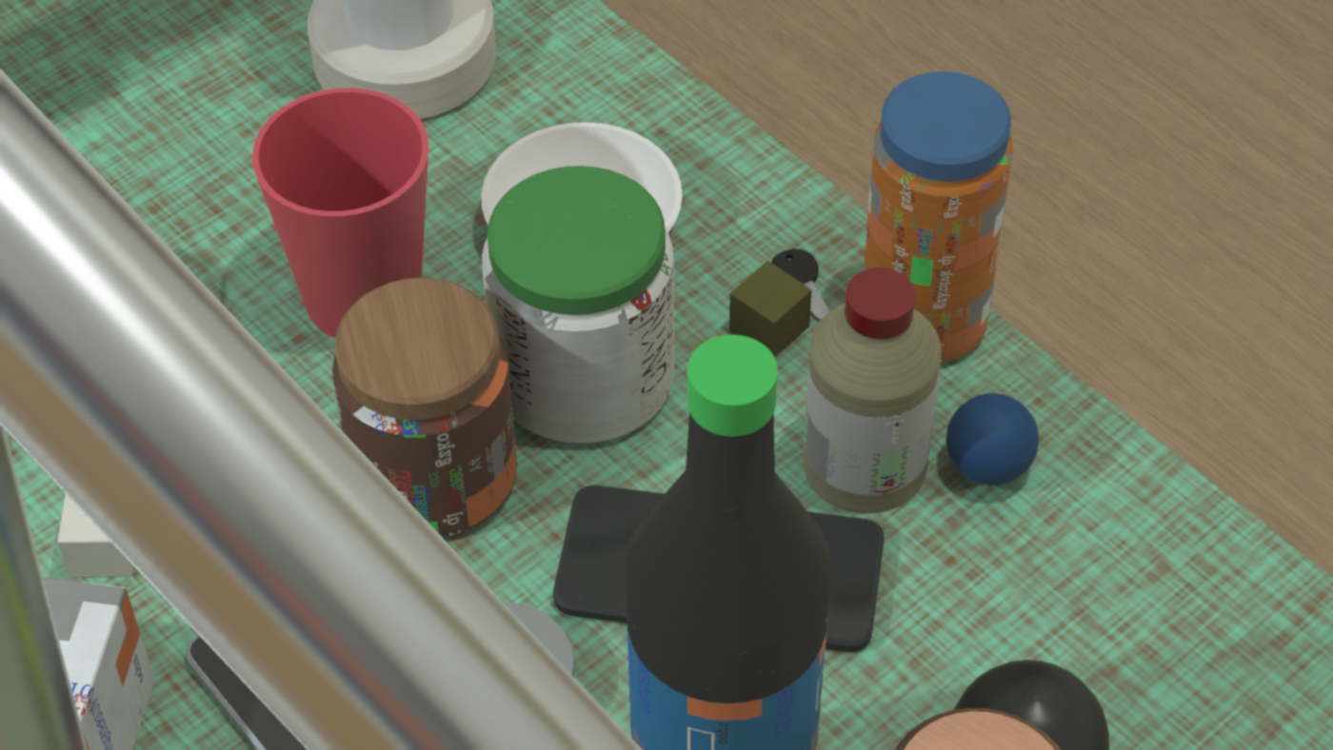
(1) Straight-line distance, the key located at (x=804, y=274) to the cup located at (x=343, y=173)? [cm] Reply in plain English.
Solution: Just about 23.2 cm.
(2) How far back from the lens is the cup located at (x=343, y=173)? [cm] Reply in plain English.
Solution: Its depth is about 124.0 cm.
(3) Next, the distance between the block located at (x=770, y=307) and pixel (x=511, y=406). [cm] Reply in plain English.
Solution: Roughly 14.5 cm in a straight line.
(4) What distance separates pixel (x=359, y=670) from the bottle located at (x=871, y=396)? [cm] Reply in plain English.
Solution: Around 59.5 cm, point to point.
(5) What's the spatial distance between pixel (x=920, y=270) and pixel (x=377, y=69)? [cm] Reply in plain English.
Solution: Looks like 31.8 cm.
